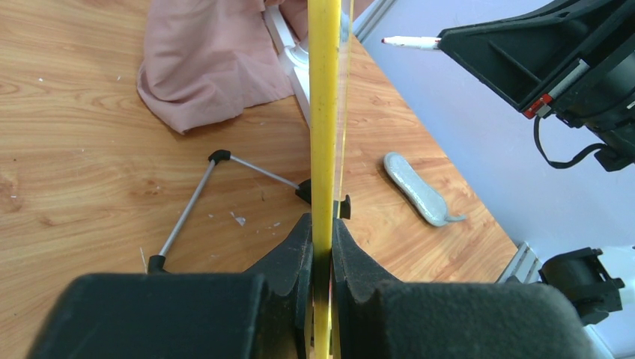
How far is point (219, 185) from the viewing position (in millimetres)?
325

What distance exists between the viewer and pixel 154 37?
326mm

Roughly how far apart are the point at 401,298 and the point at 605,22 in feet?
0.92

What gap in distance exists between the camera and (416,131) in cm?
76.6

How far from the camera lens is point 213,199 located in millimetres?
311

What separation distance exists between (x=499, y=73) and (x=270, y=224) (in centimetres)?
24.5

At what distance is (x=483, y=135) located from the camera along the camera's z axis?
79.5 centimetres

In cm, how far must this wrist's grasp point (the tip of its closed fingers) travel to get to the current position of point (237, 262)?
16.6

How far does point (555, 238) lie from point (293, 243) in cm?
82.5

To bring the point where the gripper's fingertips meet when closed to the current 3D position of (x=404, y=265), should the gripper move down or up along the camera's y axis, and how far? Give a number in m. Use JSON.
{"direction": "down", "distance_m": 0.091}

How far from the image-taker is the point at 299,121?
481 millimetres

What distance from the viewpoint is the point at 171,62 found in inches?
13.45

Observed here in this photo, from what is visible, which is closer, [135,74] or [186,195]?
[186,195]

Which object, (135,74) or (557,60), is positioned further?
(135,74)

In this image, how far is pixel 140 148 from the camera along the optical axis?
29.5 centimetres

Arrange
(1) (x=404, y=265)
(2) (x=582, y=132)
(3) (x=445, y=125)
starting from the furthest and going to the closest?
(3) (x=445, y=125), (2) (x=582, y=132), (1) (x=404, y=265)

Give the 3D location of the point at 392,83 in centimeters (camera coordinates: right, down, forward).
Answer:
(18.4, -26.7, 86.5)

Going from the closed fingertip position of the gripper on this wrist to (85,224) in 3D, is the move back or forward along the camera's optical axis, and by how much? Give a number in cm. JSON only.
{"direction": "forward", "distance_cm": 8.4}

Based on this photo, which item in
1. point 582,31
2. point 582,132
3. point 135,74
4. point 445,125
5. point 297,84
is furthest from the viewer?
point 445,125

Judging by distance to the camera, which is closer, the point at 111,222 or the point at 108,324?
the point at 108,324

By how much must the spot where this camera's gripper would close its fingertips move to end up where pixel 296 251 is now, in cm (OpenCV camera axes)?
(-0.7, 0.2, -5.2)

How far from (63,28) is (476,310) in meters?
0.43

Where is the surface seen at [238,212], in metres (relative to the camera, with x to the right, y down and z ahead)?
(-0.084, 0.029, 0.320)

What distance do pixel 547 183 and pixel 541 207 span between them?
0.185ft

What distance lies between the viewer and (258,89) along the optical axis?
42.9 cm

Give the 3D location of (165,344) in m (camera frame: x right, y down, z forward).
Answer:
(-0.014, 0.015, 0.029)

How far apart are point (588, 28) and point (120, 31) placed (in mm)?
445
